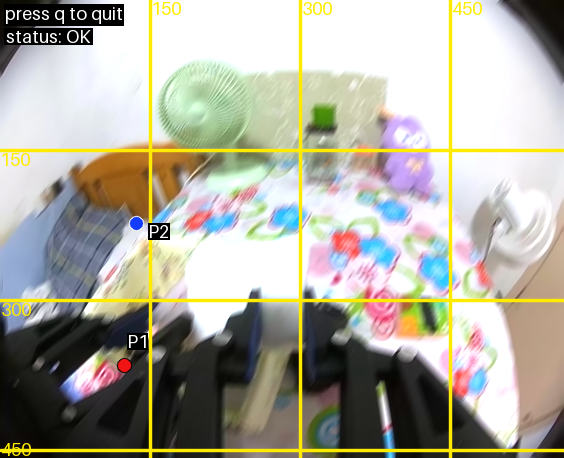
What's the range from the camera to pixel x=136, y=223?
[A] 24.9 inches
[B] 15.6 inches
[A] 24.9 inches

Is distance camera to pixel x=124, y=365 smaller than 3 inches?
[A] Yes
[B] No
[B] No

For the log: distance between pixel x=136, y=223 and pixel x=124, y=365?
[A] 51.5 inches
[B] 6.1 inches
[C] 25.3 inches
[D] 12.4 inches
[C] 25.3 inches

